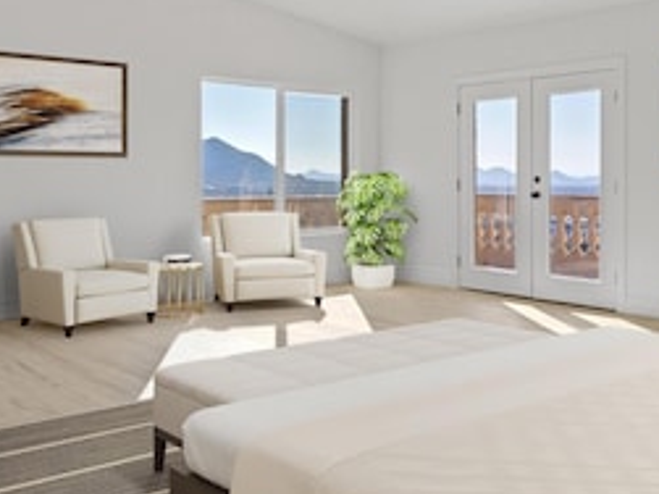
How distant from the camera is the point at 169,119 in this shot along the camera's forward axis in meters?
7.02

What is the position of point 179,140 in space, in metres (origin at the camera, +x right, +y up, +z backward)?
(-1.25, 0.92, -7.10)

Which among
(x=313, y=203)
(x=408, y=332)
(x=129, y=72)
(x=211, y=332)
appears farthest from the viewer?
(x=313, y=203)

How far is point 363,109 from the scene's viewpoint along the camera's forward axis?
26.9 feet

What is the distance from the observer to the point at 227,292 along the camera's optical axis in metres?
6.53

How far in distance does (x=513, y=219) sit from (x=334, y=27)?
2531 millimetres

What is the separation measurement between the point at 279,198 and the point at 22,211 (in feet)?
7.52

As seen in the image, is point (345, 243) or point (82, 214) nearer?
point (82, 214)

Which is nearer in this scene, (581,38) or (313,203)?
(581,38)

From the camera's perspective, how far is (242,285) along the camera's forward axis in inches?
257

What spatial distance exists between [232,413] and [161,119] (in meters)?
5.10

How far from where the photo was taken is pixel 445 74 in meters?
7.56

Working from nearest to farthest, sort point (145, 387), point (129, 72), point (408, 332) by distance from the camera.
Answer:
point (408, 332)
point (145, 387)
point (129, 72)

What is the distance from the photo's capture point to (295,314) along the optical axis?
648cm

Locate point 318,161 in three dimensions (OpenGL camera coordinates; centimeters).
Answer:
(-8, 85, -808)

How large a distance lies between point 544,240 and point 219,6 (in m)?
3.46

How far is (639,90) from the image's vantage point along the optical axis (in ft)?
19.6

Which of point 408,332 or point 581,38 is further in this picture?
point 581,38

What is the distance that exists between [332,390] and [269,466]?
0.51 meters

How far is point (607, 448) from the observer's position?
6.08ft

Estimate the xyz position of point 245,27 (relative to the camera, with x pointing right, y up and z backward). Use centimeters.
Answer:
(-74, 197, -733)

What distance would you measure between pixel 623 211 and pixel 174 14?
158 inches

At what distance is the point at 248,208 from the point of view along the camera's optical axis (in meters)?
7.64
